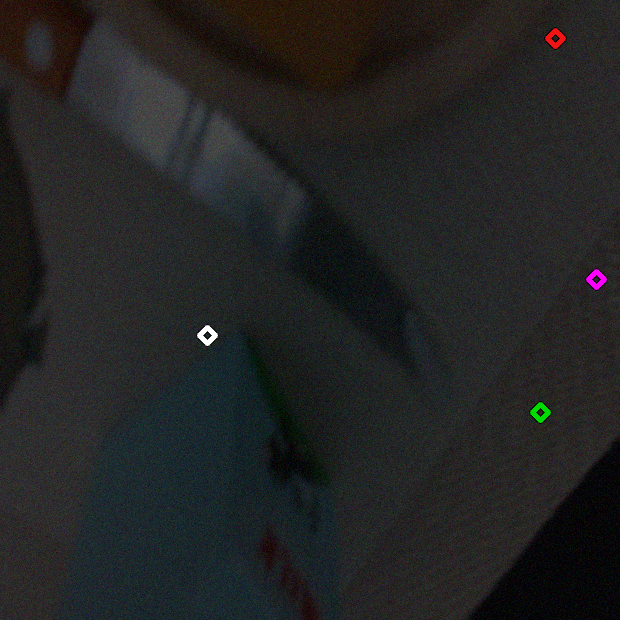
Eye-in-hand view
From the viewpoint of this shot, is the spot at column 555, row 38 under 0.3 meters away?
yep
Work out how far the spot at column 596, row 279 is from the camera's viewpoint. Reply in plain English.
Close to 0.16 meters.
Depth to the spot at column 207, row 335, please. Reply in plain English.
0.17 meters, roughly.
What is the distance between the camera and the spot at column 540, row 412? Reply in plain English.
Maybe 0.18 meters.
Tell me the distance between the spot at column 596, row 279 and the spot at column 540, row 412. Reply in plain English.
approx 0.03 meters
